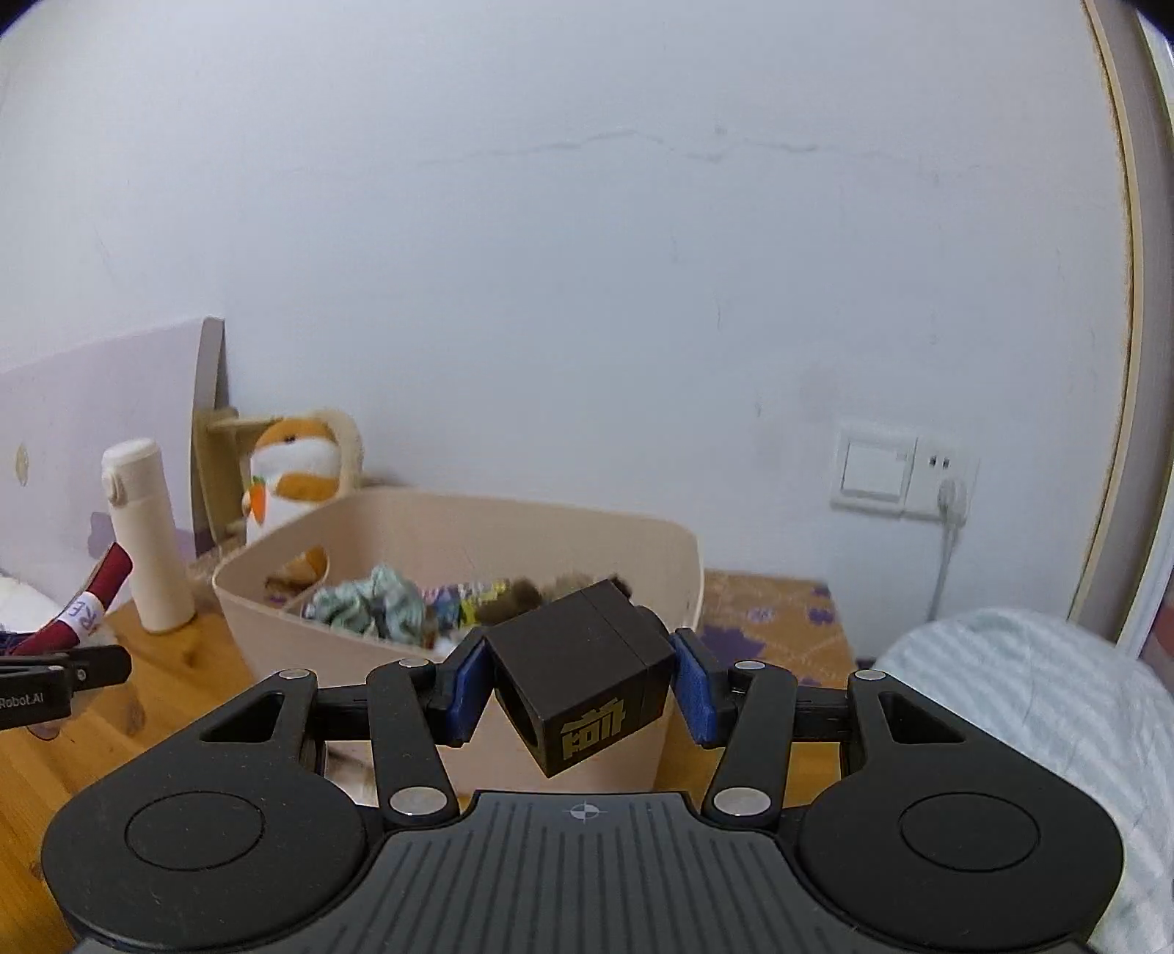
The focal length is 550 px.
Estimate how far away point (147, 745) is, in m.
0.278
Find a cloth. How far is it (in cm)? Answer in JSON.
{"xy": [1041, 684], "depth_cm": 30.9}
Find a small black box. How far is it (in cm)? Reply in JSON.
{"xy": [585, 664], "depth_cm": 11.7}
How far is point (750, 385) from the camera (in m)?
0.523
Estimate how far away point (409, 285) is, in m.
0.555
